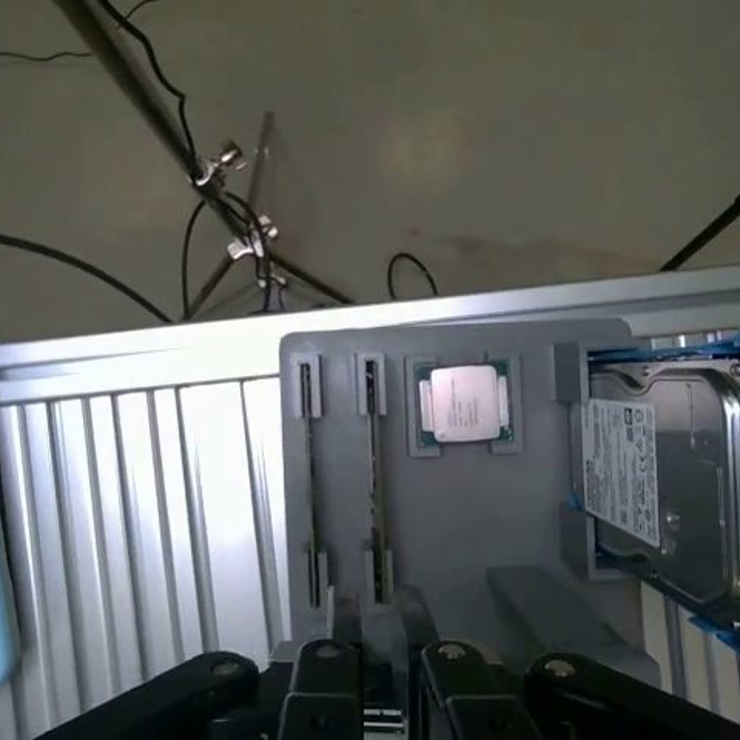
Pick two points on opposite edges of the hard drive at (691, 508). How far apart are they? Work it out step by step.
Physical span ≈ 10.2 cm
Edge pixels: (682, 357), (699, 617)
Span in pixels = sqrt((699 - 682)^2 + (617 - 357)^2) = 261 px
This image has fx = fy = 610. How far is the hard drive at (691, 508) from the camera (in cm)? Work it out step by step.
Depth = focal length * physical span / span in pixels = 610 * 10.2 / 261 = 23.8 cm
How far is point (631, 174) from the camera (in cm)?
121.0
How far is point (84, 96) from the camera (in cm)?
122.5
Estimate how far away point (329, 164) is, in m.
1.21
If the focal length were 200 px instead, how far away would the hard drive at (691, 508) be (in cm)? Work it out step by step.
Depth = focal length * physical span / span in pixels = 200 * 10.2 / 261 = 7.8 cm
